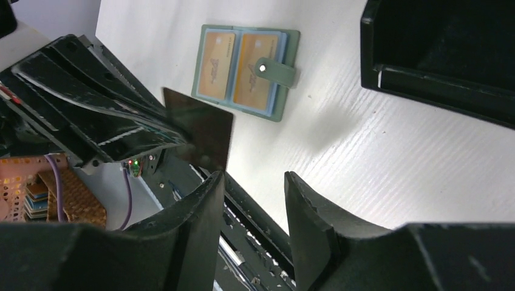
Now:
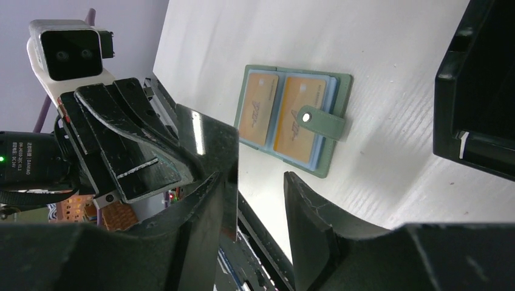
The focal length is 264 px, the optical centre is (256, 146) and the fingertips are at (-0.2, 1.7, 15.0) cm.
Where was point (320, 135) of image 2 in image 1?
[274, 84]
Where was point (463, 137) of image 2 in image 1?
[380, 69]
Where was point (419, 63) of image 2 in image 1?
[351, 19]
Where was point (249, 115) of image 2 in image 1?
[208, 72]
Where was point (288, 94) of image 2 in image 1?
[245, 50]
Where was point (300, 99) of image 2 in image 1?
[256, 53]
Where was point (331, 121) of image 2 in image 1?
[283, 70]
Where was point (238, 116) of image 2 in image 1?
[197, 74]
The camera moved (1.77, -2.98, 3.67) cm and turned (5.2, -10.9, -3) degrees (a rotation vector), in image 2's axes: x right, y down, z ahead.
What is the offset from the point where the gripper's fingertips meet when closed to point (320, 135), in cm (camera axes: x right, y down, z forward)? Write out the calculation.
In image 1: (274, 84)
Lens distortion: small
Without the rotation = (274, 84) rotated by (-5.2, 10.9, 3) degrees = (328, 110)
Parallax in y = 110 - 135 = -25 px
Pixels from centre = 110 - 146 = -36 px
Depth = (focal length * move down - pixels from centre * move ahead) / parallax = (264 * (-2.98) - (-36) * 3.67) / (-25) = (-786.72 - (-132.12)) / (-25) = -654.6 / (-25) = 26.2 cm
Right of the camera = (x - centre x) * depth / focal length = (320 - 256) * 26.2 / 264 = 6.4 cm
Down from the camera = (y - centre y) * depth / focal length = (135 - 146) * 26.2 / 264 = -1.1 cm
Offset = (right, down, depth) - fingertips = (6.4, -1.1, 26.2) - (-0.2, 1.7, 15.0) = (6.6, -2.8, 11.2) cm
Is that point where the fingertips would close? no
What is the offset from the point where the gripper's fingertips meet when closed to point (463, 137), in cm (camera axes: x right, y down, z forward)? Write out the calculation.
In image 1: (380, 69)
Lens distortion: small
Without the rotation = (380, 69) rotated by (-5.2, 10.9, 3) degrees = (448, 95)
Parallax in y = 95 - 137 = -42 px
Pixels from centre = 95 - 146 = -51 px
Depth = (focal length * move down - pixels from centre * move ahead) / parallax = (264 * (-2.98) - (-51) * 3.67) / (-42) = (-786.72 - (-187.17)) / (-42) = -599.55 / (-42) = 14.3 cm
Right of the camera: about 11.4 cm
Down from the camera: about -0.5 cm
Offset = (right, down, depth) - fingertips = (11.4, -0.5, 14.3) - (-0.2, 1.7, 15.0) = (11.6, -2.2, -0.7) cm
Is that point where the fingertips would close? no
